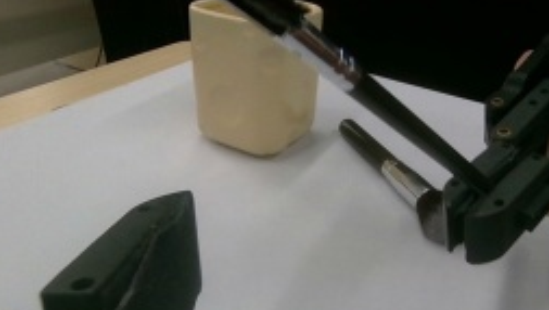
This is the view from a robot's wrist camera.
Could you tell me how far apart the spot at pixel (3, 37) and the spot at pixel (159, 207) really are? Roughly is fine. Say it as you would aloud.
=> One hundred sixty-three centimetres.
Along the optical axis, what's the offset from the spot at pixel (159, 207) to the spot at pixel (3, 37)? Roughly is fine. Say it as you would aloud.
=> One hundred forty centimetres.
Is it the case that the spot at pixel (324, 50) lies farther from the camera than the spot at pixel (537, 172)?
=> No.
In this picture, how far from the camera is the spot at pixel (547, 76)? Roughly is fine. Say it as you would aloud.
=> Twenty centimetres.
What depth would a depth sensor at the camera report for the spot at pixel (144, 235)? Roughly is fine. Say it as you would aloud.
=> Eight centimetres.
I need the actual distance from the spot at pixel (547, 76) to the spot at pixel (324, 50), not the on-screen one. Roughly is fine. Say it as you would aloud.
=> Seventeen centimetres.
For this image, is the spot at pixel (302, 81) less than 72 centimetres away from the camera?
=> Yes.
